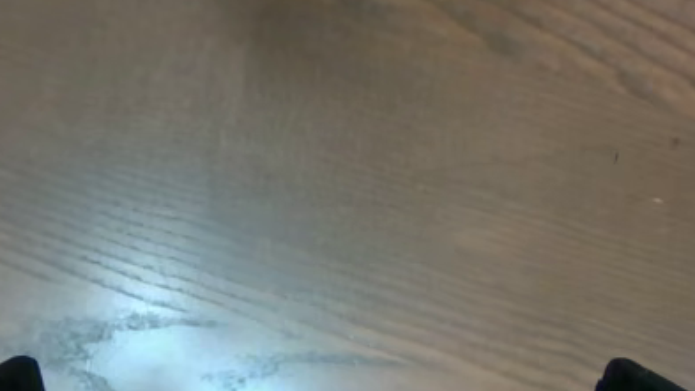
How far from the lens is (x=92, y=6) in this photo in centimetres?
28.1

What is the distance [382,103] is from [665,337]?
0.227 metres

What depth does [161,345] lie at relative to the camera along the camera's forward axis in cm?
30.7

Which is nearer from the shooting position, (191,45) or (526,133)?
(191,45)

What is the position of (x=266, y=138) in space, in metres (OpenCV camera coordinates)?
(-0.044, -0.030, 0.304)

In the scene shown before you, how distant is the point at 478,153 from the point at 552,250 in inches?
2.90

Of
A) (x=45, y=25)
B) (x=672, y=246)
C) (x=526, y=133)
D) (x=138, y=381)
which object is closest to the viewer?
(x=45, y=25)

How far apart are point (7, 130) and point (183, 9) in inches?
4.24

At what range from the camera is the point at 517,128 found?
12.90 inches

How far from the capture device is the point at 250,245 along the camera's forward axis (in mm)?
309

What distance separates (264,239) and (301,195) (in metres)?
0.031

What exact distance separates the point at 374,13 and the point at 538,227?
0.502ft

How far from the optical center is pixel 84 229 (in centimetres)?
29.3

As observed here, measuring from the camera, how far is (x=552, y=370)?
34.9 centimetres

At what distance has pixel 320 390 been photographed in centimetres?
32.6

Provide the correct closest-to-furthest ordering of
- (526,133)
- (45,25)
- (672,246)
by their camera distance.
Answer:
(45,25) < (526,133) < (672,246)

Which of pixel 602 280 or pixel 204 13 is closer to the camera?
pixel 204 13

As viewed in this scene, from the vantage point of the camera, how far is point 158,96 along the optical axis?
292mm

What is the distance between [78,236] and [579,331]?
0.951 feet

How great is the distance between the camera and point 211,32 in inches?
11.53

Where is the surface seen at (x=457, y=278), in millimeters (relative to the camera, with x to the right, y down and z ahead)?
(62, 47, 332)

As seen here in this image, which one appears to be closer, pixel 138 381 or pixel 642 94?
pixel 138 381

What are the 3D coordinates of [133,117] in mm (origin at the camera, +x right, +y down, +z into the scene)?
(-111, -40, 291)
